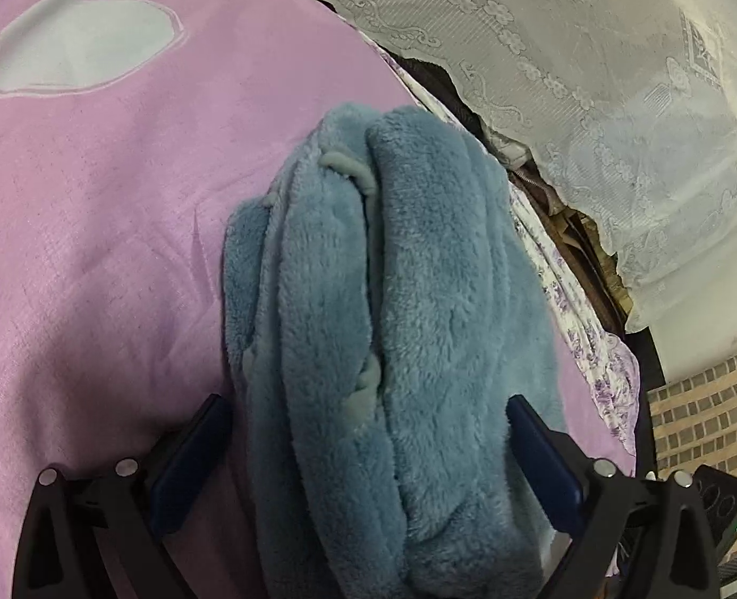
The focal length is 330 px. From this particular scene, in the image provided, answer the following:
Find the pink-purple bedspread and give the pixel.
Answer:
(85, 257)

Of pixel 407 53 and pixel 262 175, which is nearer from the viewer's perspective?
pixel 262 175

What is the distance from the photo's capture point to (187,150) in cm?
12.5

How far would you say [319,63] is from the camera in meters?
0.246

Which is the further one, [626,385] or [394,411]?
[626,385]

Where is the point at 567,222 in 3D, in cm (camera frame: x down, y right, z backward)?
(-17.5, 44.6, -62.4)

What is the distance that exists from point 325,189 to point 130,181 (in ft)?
0.288

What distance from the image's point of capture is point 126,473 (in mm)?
55

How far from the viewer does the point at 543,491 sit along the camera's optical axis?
6.9cm

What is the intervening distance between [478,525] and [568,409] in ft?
1.216

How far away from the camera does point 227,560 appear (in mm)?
71

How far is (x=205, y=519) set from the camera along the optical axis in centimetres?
7.5

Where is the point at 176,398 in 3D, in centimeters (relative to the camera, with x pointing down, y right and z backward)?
(3.0, -5.9, -8.5)

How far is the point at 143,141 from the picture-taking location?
0.359 ft

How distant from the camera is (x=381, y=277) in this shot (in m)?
0.079

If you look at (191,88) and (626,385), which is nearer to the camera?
(191,88)

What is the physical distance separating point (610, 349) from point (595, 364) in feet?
0.603

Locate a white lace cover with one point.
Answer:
[611,66]

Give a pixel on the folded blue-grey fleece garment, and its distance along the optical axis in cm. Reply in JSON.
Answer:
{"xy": [398, 342], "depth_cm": 7.2}

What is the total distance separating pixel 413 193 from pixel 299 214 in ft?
0.094
